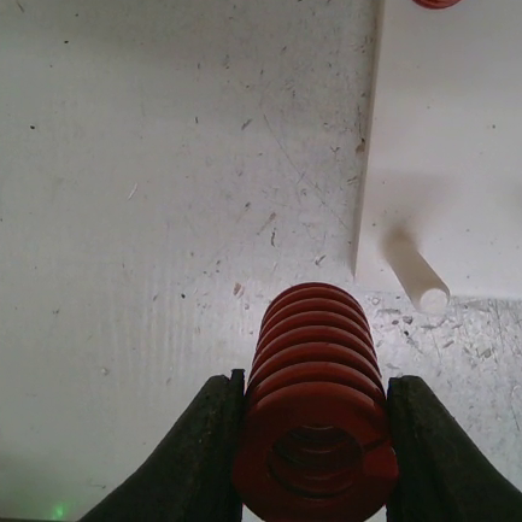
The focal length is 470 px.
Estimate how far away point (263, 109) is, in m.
0.215
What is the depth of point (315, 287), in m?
0.118
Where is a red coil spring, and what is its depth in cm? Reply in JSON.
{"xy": [316, 458], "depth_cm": 8.8}
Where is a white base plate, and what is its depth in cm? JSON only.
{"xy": [509, 93], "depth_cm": 20.4}
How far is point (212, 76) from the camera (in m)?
0.211
